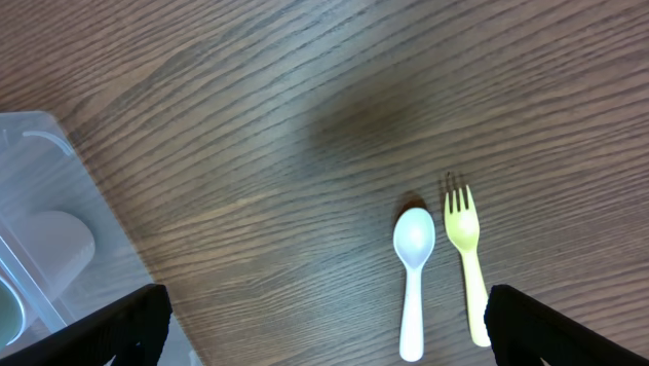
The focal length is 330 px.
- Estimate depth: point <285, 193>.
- around 0.268 m
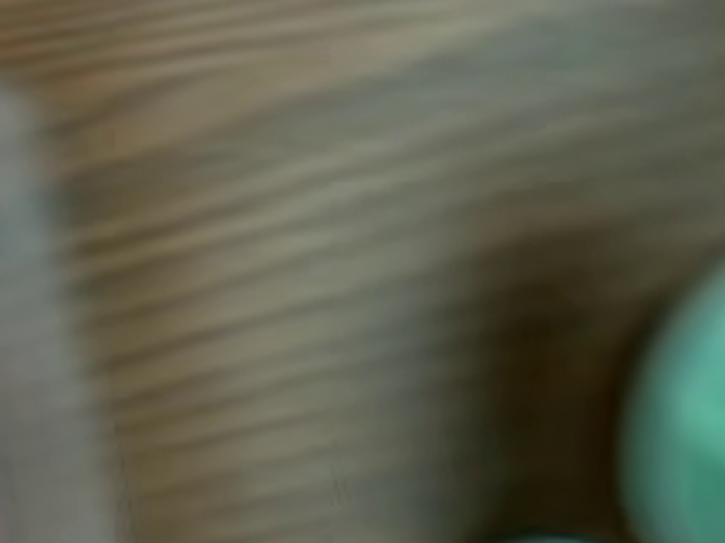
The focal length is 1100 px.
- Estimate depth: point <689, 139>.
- around 0.242 m
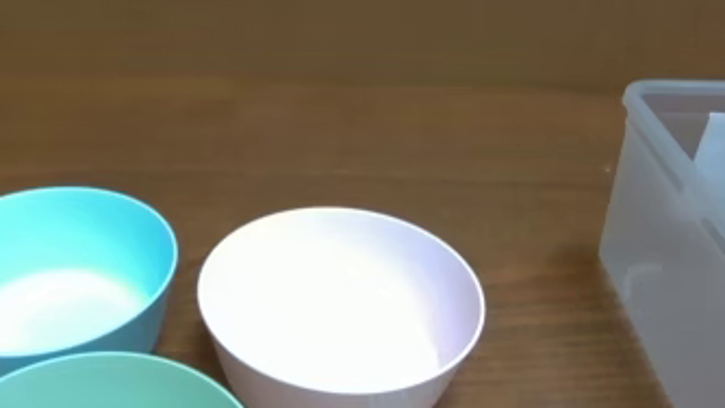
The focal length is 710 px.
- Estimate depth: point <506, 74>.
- around 0.610 m
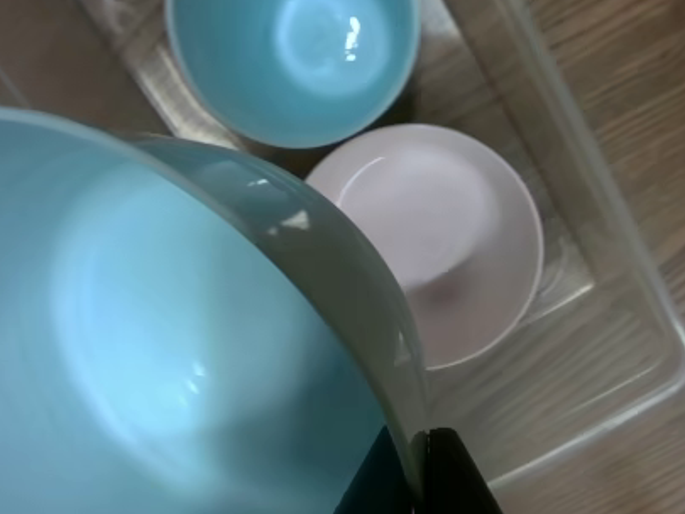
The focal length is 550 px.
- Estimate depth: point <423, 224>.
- around 0.294 m
